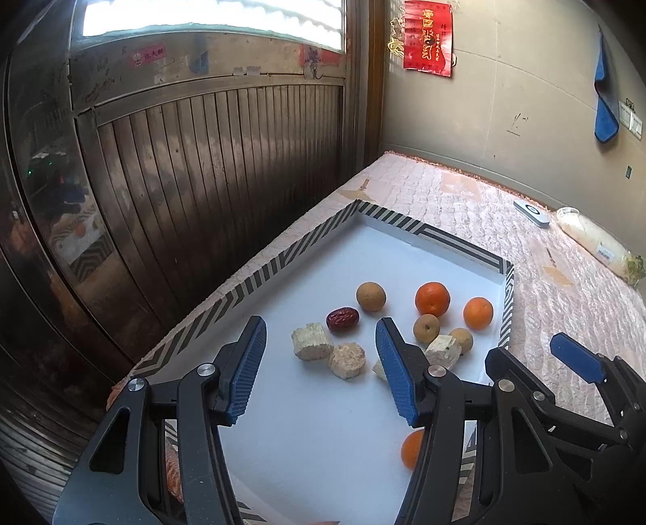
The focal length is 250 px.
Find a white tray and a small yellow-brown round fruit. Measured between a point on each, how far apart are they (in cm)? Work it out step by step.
White tray: pixel (313, 449), depth ≈ 13.8 cm
Small yellow-brown round fruit: pixel (371, 296), depth ≈ 21.7 cm
Offset across the image ≈ 11.2 cm
Depth offset = 21.7 − 13.8 = 7.9 cm
Total distance = √(offset across the image² + depth offset²) = √(11.2² + 7.9²) = 13.7 cm
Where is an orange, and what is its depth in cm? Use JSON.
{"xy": [431, 298], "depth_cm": 20.5}
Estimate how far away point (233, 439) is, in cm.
14.0
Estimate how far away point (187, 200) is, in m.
0.296
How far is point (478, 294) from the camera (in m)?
0.243
